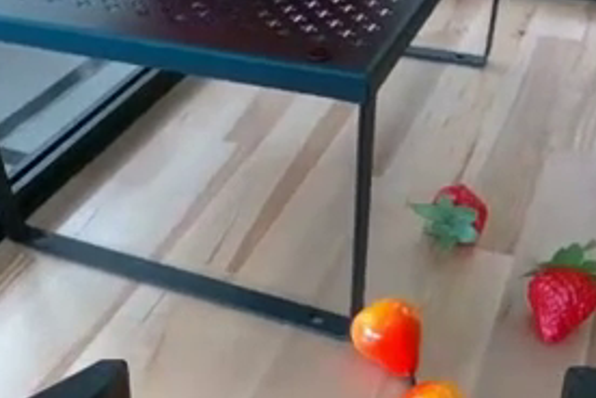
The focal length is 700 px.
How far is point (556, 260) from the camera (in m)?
0.337
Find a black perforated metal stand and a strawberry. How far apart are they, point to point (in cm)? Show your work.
Black perforated metal stand: at (296, 22), depth ~ 28.5 cm
Strawberry: at (566, 284), depth ~ 32.6 cm
Gap in the image plane ~ 16.5 cm
Depth gap = 32.6 - 28.5 = 4.1 cm
Distance = sqrt(gap in the image plane**2 + depth gap**2) = sqrt(16.5**2 + 4.1**2) = 17.0 cm
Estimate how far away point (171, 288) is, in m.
0.370
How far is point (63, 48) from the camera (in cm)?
29.8
